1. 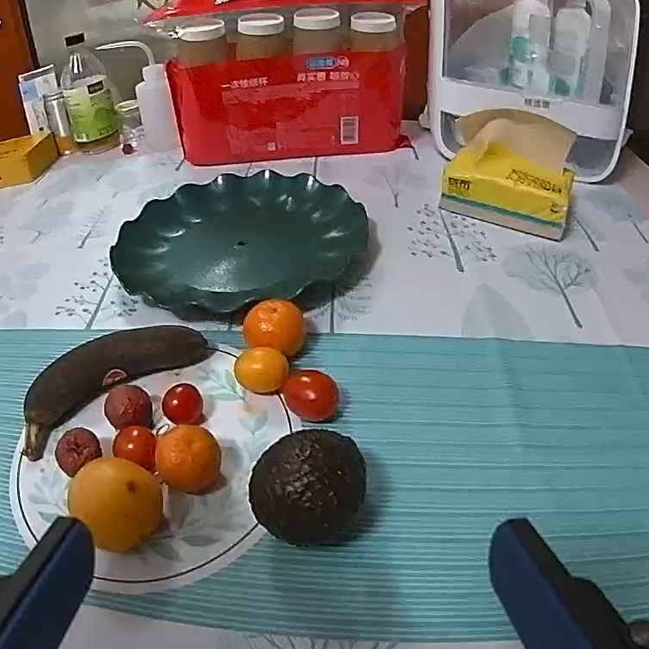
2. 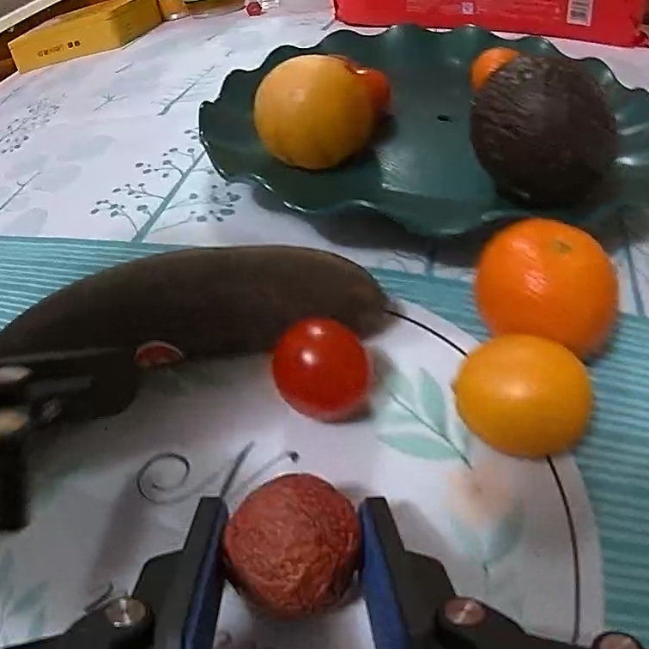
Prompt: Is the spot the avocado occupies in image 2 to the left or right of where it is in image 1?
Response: right

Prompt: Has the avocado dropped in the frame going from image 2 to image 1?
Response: yes

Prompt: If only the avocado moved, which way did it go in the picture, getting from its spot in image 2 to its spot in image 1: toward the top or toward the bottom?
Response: toward the bottom

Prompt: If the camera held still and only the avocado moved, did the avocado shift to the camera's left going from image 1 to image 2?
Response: no

